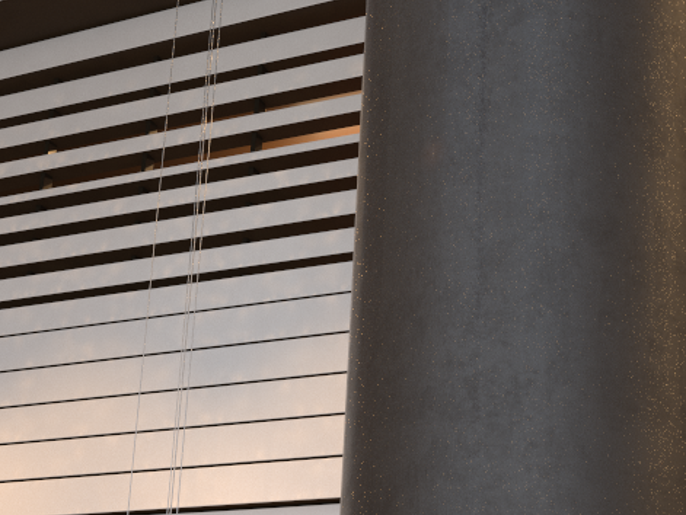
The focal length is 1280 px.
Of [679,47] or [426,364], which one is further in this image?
[679,47]

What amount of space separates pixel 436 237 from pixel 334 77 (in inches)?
195

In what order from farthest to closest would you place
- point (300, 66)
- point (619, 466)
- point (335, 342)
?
point (300, 66) → point (335, 342) → point (619, 466)

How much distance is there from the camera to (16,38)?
688 centimetres

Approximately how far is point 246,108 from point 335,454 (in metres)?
1.92

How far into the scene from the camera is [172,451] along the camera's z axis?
502 cm

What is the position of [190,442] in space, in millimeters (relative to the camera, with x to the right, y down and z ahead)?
(-656, 791, 5470)

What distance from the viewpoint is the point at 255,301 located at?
563 cm

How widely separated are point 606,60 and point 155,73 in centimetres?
551

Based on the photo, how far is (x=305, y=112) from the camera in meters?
6.03

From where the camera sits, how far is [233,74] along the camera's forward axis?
20.9 feet

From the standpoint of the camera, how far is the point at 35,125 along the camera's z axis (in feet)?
22.1

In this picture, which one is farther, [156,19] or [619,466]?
[156,19]

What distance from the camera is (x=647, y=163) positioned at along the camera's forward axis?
116cm

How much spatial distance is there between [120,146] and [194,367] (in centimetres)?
135

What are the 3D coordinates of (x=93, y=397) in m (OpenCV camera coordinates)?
(-1.12, 0.63, 5.81)

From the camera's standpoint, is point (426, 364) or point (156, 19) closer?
point (426, 364)

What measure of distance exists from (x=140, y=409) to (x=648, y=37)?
466 centimetres

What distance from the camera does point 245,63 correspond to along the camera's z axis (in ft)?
20.7

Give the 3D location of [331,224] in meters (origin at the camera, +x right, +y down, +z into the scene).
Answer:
(-0.05, -0.14, 5.73)

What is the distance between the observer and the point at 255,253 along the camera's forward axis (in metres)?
5.74

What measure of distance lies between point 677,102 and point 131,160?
17.8 ft

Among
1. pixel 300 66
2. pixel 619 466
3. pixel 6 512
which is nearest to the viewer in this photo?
pixel 619 466
